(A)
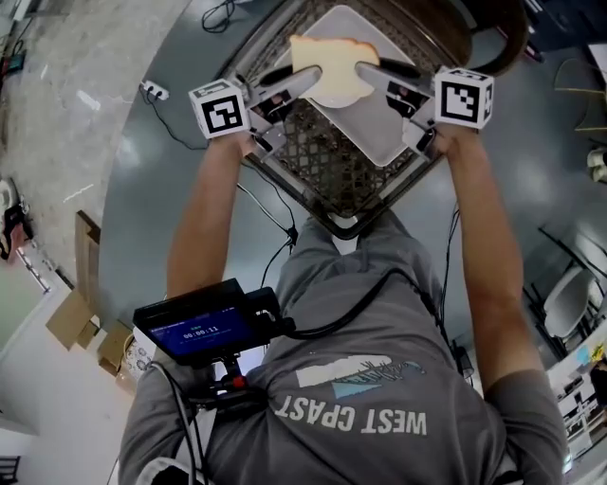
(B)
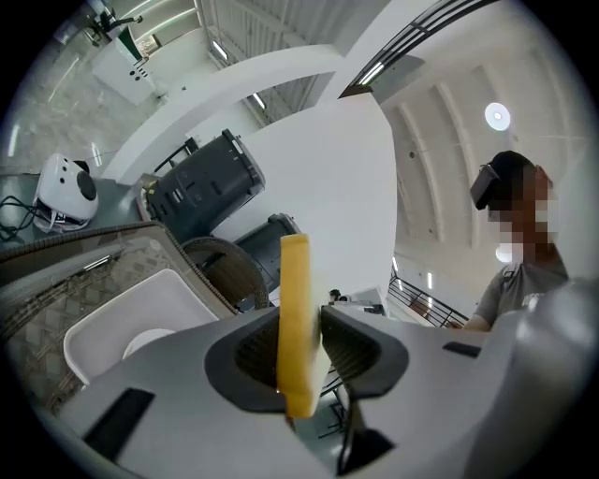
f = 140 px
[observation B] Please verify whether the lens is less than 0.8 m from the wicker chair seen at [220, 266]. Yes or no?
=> yes
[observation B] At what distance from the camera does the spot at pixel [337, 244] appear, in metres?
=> roughly 1.51 m
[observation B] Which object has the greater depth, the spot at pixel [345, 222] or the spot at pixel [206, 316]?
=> the spot at pixel [345, 222]
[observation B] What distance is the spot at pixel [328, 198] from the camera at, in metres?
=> roughly 1.42 m
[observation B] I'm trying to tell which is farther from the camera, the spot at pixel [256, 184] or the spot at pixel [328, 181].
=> the spot at pixel [328, 181]
